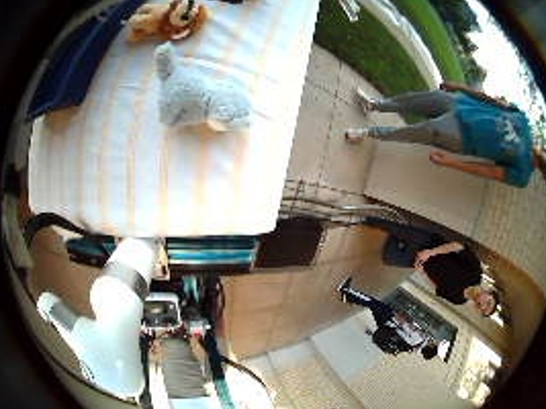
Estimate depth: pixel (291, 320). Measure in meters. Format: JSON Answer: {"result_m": 1.787}
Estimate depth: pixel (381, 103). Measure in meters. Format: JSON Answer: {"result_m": 1.020}
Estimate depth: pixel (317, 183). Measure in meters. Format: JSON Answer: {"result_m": 1.269}
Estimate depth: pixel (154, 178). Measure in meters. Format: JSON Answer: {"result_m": 0.223}
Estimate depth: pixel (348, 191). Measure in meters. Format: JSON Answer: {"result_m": 1.441}
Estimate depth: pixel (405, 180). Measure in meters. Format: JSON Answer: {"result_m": 1.087}
